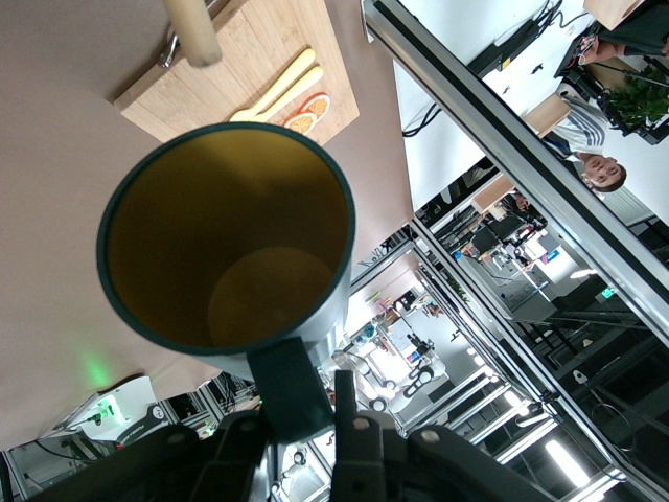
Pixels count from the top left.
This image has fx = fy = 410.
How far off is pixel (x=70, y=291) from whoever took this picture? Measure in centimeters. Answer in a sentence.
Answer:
Pixel (x=70, y=291) is at a depth of 59.9 cm.
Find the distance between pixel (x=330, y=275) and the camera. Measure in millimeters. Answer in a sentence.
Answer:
The range from the camera to pixel (x=330, y=275) is 192 mm.
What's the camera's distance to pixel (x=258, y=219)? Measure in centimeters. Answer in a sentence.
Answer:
Pixel (x=258, y=219) lies at roughly 18.1 cm from the camera.
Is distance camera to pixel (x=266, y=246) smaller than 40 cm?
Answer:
yes
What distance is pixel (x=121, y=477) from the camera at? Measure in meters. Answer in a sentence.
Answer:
Looking through the camera, pixel (x=121, y=477) is about 0.093 m away.
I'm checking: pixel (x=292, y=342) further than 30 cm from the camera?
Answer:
no
